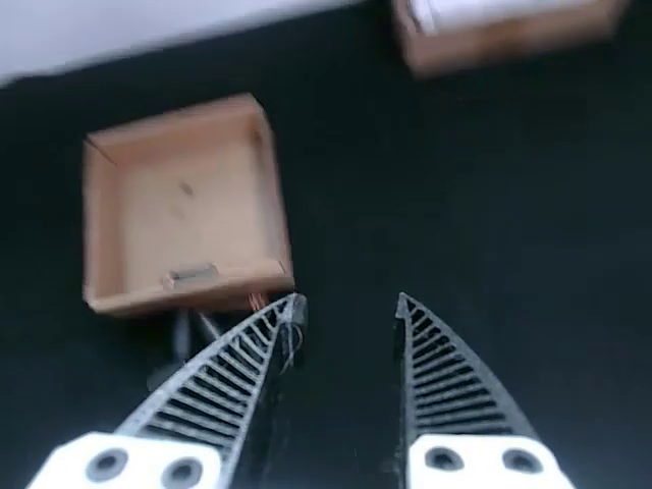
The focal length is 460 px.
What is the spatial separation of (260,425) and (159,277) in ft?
1.099

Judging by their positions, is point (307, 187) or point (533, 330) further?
point (307, 187)

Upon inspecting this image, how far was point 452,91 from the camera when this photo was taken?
42.6 centimetres

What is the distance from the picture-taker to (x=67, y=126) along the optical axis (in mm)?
499

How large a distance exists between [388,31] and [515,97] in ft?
0.475

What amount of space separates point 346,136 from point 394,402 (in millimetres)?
235

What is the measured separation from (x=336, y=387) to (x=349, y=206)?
150mm

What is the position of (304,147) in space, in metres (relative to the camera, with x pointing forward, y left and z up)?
(0.433, 0.016, 0.085)

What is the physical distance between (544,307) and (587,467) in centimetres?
10.7

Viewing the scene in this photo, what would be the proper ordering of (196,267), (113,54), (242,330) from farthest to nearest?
(113,54) > (196,267) > (242,330)

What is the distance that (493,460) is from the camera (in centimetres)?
7.5

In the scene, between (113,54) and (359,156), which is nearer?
(359,156)

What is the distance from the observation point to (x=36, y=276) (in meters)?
0.435

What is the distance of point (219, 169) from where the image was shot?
0.439 m

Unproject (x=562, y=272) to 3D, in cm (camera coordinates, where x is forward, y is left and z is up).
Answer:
(35.0, -18.1, -2.6)

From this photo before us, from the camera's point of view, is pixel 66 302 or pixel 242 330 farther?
pixel 66 302

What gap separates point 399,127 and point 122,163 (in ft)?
0.872

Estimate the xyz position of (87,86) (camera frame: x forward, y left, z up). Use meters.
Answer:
(0.517, 0.260, 0.169)

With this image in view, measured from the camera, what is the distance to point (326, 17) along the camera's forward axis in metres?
0.489

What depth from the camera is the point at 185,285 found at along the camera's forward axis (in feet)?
1.145

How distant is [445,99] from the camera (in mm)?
424

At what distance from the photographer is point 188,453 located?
7.5 cm

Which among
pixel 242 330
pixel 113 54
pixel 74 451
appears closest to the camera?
pixel 74 451
